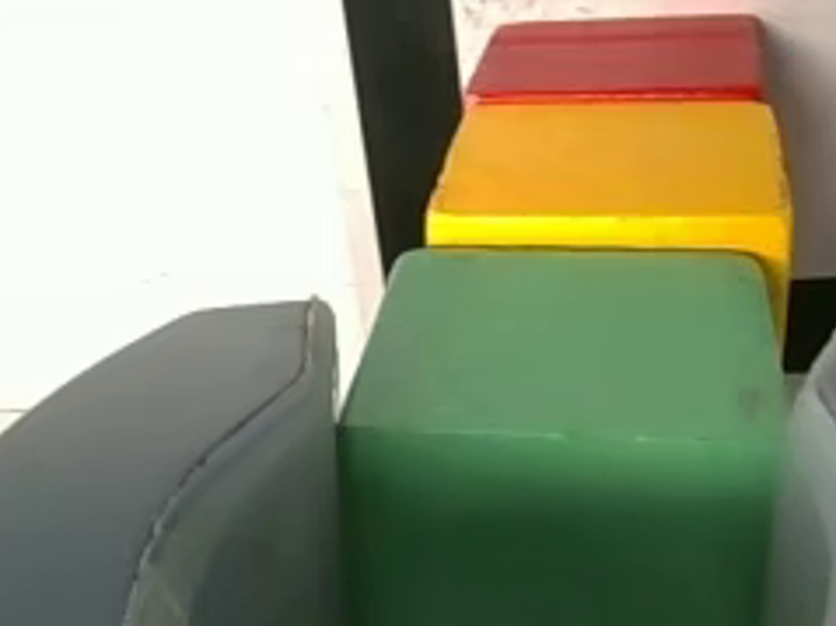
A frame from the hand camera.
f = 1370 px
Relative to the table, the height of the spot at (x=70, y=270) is 0.0 cm.
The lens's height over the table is 22.4 cm.
